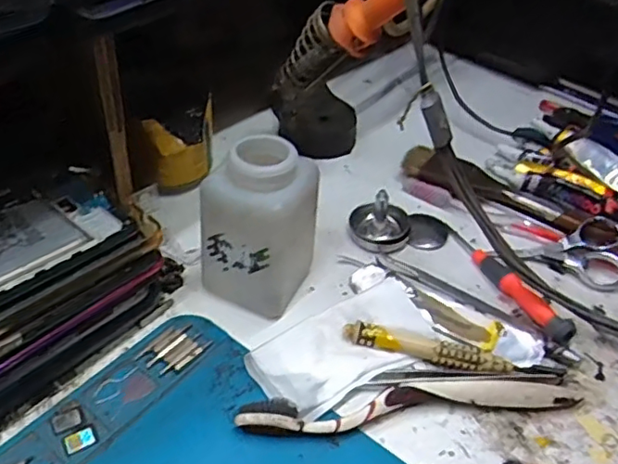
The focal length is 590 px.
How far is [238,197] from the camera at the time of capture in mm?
300

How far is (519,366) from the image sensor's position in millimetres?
328

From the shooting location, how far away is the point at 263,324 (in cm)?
34.2

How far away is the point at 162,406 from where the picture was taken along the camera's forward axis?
292 mm

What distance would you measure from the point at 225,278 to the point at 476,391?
0.148 meters

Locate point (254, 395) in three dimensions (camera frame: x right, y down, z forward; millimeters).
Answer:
(-28, 84, 302)

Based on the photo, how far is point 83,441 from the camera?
0.906ft

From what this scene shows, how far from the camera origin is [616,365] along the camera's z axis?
33.8 centimetres

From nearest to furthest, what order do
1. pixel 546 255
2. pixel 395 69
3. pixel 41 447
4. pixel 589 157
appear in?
pixel 41 447 < pixel 546 255 < pixel 589 157 < pixel 395 69

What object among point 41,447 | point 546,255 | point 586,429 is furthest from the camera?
point 546,255

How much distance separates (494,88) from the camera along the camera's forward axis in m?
0.609

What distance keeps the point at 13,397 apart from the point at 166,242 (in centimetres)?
13.5

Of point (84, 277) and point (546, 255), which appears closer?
point (84, 277)

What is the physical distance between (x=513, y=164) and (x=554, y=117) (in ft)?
0.361

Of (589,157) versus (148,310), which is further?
(589,157)

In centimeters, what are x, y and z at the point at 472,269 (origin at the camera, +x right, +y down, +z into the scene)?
(10.8, 2.5, 38.8)

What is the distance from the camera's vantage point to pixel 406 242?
1.318ft

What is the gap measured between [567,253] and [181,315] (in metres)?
0.252

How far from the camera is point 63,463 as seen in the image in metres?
0.268

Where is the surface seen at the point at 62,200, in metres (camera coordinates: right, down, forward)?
(-0.122, -0.015, 0.293)

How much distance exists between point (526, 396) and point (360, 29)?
0.234m

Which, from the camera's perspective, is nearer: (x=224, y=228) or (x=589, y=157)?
(x=224, y=228)

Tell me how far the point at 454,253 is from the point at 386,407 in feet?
0.469
